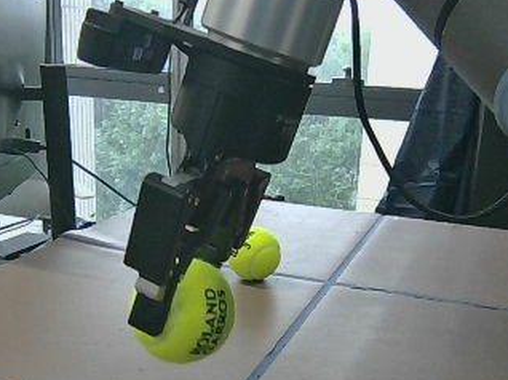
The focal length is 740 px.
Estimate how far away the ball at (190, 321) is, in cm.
47.4
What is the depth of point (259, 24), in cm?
38.0
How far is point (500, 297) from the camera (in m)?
0.917
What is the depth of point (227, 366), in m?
0.703
